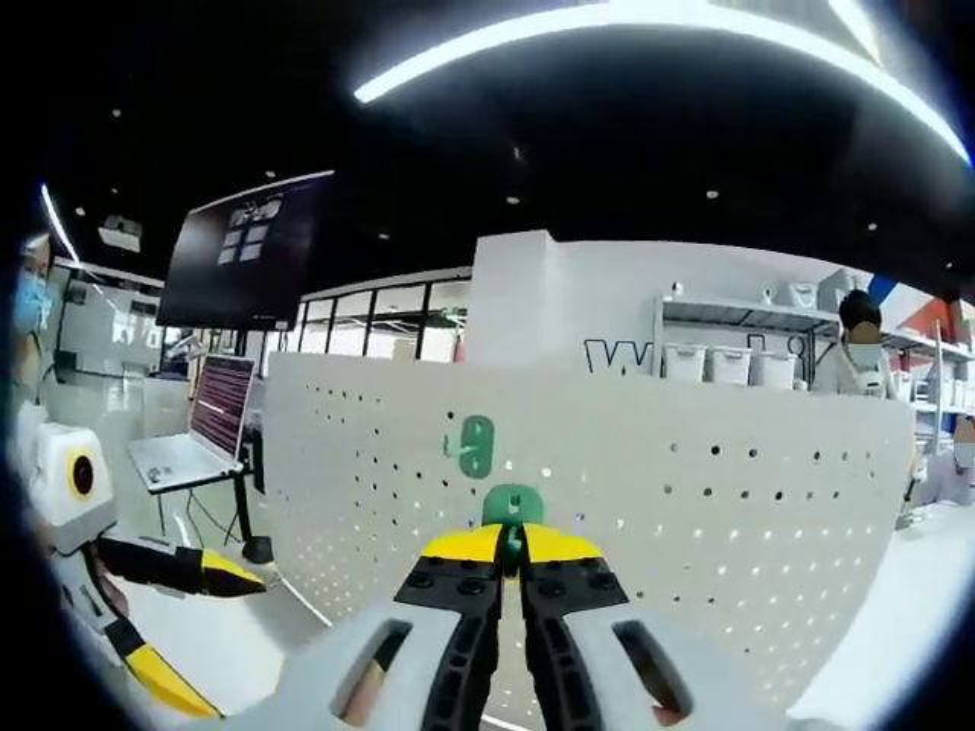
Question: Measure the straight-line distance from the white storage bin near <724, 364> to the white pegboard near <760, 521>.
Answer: 200.0 cm.

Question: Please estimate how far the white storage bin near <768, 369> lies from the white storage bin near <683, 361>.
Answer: 64.7 cm.

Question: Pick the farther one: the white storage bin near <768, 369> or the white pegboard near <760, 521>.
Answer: The white storage bin.

